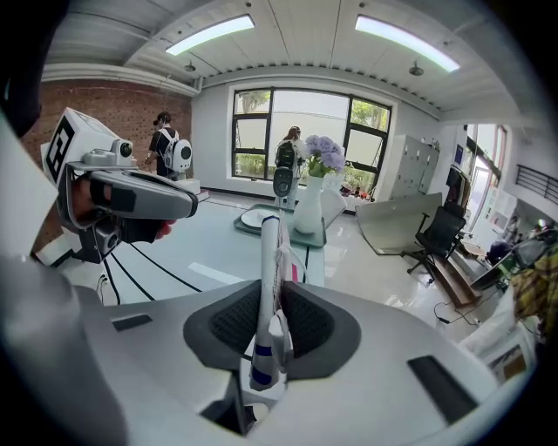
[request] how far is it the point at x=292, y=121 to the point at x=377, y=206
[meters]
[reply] approx. 2.42 m
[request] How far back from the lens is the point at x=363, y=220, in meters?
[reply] approx. 2.04 m
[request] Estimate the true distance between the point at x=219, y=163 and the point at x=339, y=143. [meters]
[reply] approx. 2.83 m
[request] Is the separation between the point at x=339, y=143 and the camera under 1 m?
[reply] no
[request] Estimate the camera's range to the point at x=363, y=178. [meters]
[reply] approx. 2.65 m
